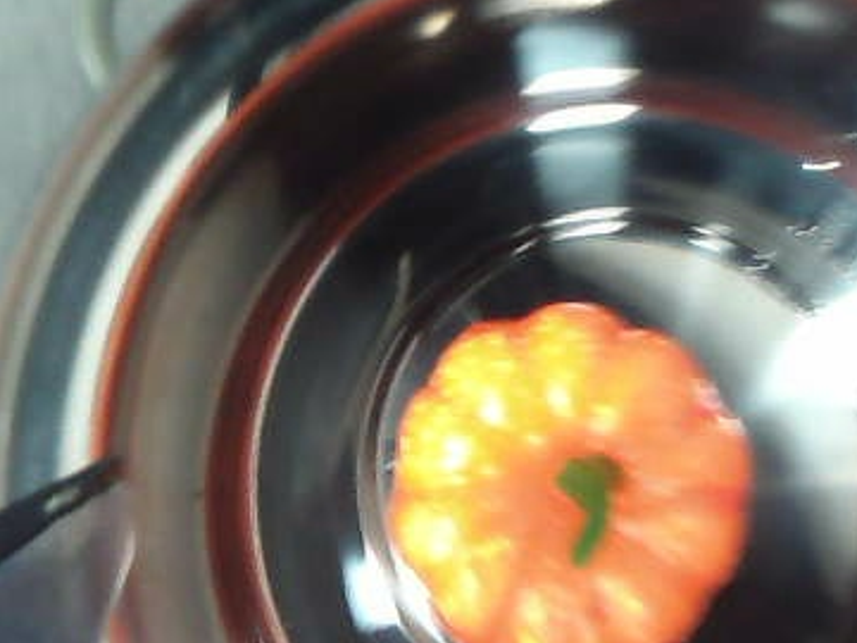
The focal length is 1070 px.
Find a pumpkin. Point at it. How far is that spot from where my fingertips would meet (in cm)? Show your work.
Where the fingertips would meet: pixel (508, 487), depth ~ 13.4 cm
Pumpkin: pixel (574, 491), depth ~ 20.2 cm
Ahead = object depth - fingertip depth = 20.2 - 13.4 = 6.8 cm
Right of the fingertips ~ 1.2 cm
Down from the fingertips ~ 1.4 cm
Distance = sqrt(ahead**2 + right**2 + down**2) = sqrt(6.8**2 + 1.2**2 + 1.4**2) = 7.0 cm
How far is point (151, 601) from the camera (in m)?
0.198
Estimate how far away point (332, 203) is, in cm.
23.4
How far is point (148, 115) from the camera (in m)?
0.197
